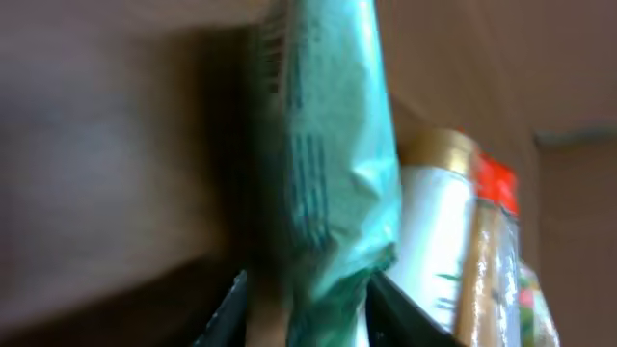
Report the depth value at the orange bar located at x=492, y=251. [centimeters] 26.9 cm
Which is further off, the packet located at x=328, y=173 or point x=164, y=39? Point x=164, y=39
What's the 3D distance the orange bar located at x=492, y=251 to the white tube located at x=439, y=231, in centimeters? 14.4 cm
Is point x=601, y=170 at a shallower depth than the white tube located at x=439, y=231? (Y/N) N
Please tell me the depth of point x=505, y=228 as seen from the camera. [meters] 0.283 m
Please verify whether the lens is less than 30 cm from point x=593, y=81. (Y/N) N
